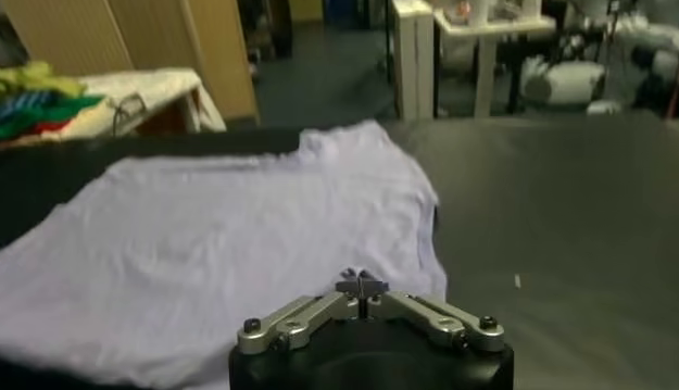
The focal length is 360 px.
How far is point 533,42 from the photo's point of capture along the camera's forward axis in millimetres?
2957

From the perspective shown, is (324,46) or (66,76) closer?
(66,76)

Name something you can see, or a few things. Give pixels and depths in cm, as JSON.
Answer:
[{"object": "T-shirt", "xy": [230, 244], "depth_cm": 43.1}]

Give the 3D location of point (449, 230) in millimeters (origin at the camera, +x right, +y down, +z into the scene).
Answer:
(127, 41, 411)

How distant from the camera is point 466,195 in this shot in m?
0.467

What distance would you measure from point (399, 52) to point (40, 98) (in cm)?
108.9

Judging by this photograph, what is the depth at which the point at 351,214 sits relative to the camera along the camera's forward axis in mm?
455

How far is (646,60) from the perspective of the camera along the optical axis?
5.173 ft

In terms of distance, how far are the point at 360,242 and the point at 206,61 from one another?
2.212m

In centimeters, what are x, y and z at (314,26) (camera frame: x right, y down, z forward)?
(-45.6, -306.5, 652.8)

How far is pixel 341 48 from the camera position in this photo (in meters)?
4.824

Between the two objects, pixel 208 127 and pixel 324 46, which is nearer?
pixel 208 127

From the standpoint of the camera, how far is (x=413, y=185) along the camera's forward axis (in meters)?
0.492

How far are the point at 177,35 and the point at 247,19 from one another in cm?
339.7

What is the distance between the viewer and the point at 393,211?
451 mm

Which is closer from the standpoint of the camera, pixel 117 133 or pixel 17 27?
pixel 117 133

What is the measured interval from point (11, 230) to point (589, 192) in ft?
2.628

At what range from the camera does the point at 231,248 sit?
0.425 meters
